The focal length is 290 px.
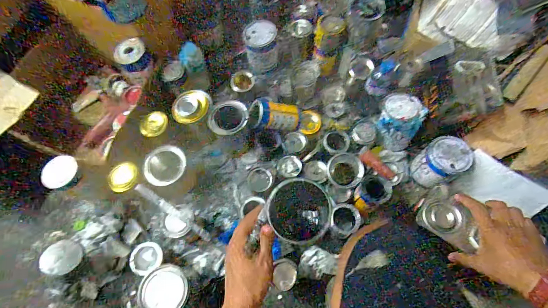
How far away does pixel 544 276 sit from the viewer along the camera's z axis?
0.40 meters

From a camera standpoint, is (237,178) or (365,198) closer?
(365,198)

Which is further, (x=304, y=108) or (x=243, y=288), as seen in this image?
(x=304, y=108)

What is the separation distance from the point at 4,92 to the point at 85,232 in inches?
16.59

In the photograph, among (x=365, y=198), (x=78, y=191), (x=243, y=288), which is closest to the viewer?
(x=243, y=288)

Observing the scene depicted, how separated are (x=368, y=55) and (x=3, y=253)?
1.11 meters

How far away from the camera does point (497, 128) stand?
743mm

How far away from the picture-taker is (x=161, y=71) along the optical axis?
82.9cm

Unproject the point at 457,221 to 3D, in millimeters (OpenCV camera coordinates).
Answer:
(348, 129, 550)

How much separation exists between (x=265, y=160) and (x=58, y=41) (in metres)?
0.69

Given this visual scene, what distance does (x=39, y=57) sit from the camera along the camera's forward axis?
809 mm

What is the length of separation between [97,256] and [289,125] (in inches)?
23.42

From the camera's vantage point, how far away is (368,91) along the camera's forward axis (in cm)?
80.8

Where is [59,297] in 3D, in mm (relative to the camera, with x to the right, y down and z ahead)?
(-503, 337, 679)

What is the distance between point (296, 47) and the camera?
910mm

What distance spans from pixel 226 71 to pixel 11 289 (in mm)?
805

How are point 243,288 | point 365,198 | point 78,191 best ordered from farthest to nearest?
point 78,191, point 365,198, point 243,288

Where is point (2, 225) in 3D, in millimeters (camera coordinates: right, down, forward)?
(-693, 182, 738)

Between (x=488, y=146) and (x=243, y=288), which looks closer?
(x=243, y=288)

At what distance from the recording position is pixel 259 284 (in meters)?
0.41

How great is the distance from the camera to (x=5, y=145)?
2.422 ft

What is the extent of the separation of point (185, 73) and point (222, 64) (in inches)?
4.55

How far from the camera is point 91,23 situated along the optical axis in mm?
870
